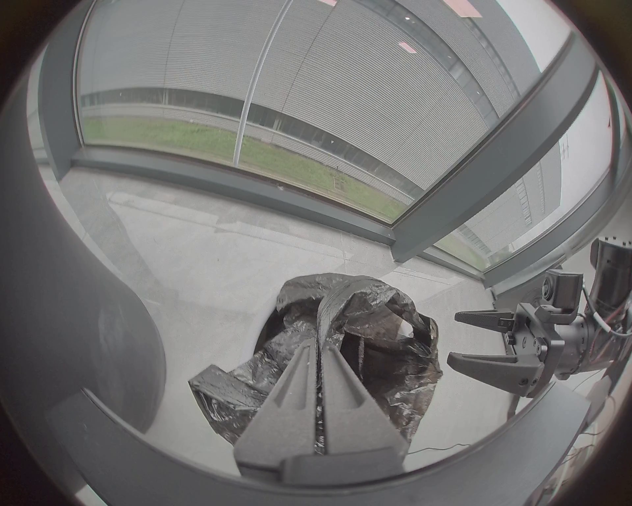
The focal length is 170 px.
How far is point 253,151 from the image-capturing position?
1.465 ft

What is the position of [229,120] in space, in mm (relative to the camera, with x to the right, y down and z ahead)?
(-235, -362, 359)

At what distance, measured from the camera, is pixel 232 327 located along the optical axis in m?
0.330

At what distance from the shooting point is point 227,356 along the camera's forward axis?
0.973ft

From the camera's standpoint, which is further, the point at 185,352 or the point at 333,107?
the point at 333,107

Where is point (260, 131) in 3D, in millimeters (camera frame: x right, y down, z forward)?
(-153, -339, 398)

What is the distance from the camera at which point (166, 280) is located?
1.003 feet

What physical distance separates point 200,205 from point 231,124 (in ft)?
0.807

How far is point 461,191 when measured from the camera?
0.444m

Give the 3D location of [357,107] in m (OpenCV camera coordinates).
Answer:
(0.107, -0.377, 0.351)

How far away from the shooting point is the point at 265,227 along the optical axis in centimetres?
49.4

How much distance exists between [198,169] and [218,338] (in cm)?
48.2

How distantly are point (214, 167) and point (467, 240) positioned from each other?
145.5 cm

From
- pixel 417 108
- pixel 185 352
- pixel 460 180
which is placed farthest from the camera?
pixel 460 180

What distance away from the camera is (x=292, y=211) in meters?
0.552

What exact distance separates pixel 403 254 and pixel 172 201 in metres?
0.829

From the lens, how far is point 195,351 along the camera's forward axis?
0.271 m

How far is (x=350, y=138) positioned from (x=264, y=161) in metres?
0.268

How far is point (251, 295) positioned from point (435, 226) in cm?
63.0

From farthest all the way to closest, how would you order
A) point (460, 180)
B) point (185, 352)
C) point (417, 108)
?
point (460, 180)
point (417, 108)
point (185, 352)

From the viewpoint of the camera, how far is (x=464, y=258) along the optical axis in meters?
1.028

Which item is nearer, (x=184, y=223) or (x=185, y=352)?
(x=185, y=352)

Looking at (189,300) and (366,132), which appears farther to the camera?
(366,132)
